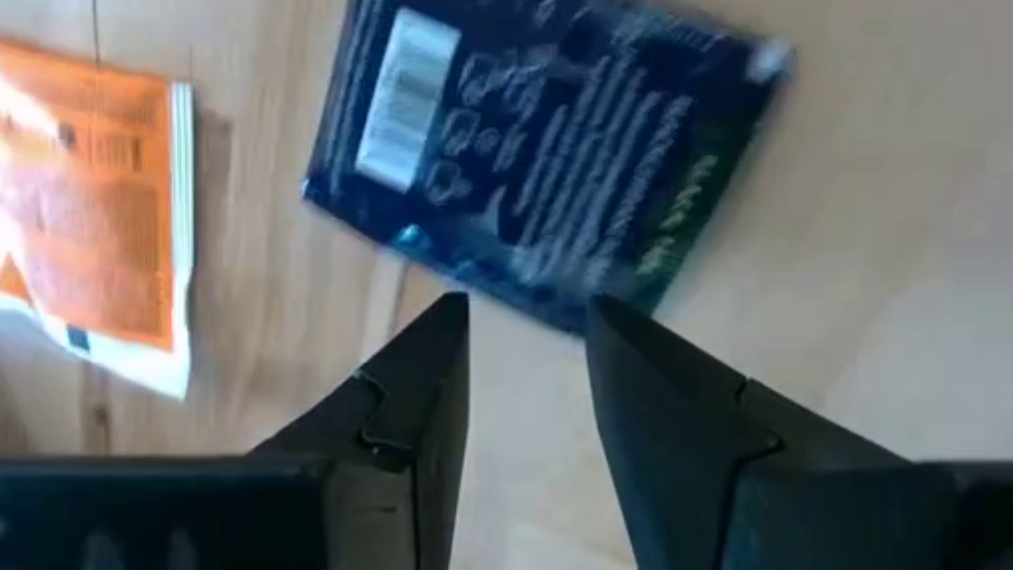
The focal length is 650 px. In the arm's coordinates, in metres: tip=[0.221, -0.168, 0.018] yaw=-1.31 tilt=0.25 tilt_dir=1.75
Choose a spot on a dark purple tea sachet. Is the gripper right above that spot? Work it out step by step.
Dark purple tea sachet: at (547, 102)
Going straight down, the gripper lands at: (560, 269)
Error right in the image ≈ -0.003 m
Error up in the image ≈ 0.035 m
Image right, in the arm's axes = (cos(yaw), sin(yaw)) = (cos(-1.31), sin(-1.31)) = (0.258, -0.966)
Image up, in the arm's axes = (-sin(yaw), cos(yaw)) = (0.966, 0.258)
Move = error right * image right + error up * image up = -0.003 * (0.258, -0.966) + 0.035 * (0.966, 0.258) = (0.033, 0.012) m
New position = tip + move = (0.221, -0.168) + (0.033, 0.012) = (0.254, -0.156) m
Length of the move = sqrt(0.033^2 + 0.012^2) = 0.035 m
Lined up (within 0.02 m)? 0.035 >= 0.02, so no
